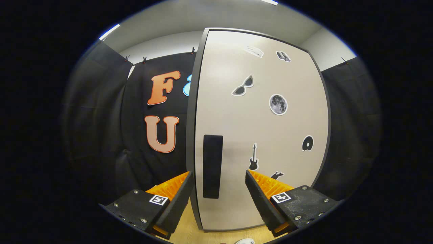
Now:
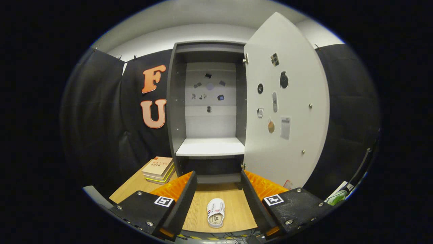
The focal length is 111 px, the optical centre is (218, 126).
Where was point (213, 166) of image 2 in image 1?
hidden
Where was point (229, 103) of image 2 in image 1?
hidden
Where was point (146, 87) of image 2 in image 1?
[154, 98]
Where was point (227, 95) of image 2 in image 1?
hidden
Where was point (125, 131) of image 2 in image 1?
[124, 150]
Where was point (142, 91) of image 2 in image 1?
[148, 102]
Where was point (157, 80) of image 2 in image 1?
[168, 90]
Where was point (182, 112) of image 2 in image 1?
hidden
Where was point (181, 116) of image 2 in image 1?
hidden
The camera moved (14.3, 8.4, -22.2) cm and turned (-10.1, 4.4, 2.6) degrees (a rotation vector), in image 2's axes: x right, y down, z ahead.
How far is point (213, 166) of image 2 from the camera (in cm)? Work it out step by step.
In image 1: hidden, so can't triangulate
Depth ≈ 70.1 cm
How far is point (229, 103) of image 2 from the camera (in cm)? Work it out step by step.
In image 1: hidden, so can't triangulate
Depth ≈ 72.8 cm
